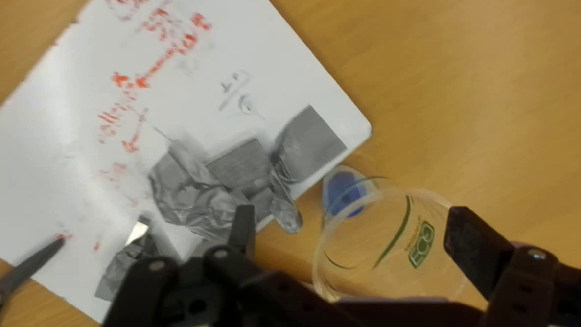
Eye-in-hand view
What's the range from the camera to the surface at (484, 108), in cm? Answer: About 29.2 cm.
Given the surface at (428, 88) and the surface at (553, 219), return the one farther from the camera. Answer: The surface at (553, 219).
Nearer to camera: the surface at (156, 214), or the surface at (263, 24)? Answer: The surface at (263, 24).
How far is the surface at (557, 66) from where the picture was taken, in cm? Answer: About 28.4 cm.
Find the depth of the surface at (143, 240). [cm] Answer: About 29.7 cm.
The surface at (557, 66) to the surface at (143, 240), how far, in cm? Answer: About 35.9 cm.
